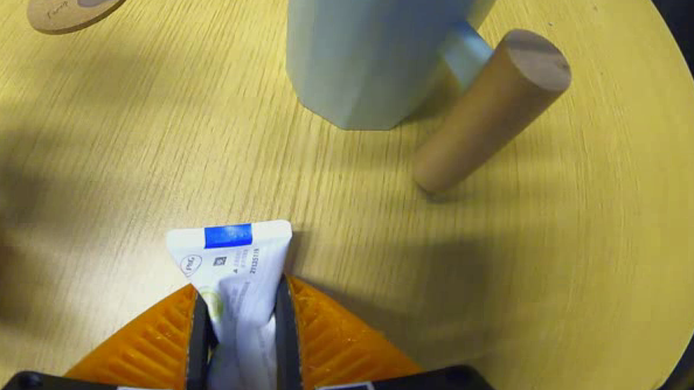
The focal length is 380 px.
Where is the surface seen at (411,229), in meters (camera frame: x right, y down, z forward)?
(0.031, 0.019, 0.176)

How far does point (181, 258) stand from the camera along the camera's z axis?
0.413ft

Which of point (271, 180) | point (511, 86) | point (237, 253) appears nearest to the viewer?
point (511, 86)

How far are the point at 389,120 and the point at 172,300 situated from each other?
0.130 meters

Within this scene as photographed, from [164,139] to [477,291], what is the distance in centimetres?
17.5

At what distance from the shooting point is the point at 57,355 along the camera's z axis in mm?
122

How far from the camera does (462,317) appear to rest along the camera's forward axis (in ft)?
0.552

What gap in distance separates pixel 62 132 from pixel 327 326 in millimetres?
167

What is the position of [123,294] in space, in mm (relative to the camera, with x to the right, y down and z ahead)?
(-93, 55, 139)

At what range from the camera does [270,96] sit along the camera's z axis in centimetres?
18.1

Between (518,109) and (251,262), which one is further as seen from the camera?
(251,262)

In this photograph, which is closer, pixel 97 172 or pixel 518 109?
pixel 518 109

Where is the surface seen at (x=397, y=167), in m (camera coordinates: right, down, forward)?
(0.025, -0.014, 0.184)

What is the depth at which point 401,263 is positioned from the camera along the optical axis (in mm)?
170

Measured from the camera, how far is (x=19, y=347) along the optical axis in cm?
11.6

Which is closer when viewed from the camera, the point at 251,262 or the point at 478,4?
the point at 478,4

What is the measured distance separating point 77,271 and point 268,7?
0.200 metres

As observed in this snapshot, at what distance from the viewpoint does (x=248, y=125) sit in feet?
0.571

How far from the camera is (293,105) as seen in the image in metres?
0.182

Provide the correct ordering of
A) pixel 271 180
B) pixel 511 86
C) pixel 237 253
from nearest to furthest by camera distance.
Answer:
pixel 511 86 < pixel 237 253 < pixel 271 180

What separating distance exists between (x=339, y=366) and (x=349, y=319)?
0.028m

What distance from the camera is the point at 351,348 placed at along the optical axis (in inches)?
4.05

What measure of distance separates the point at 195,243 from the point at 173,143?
0.215 ft
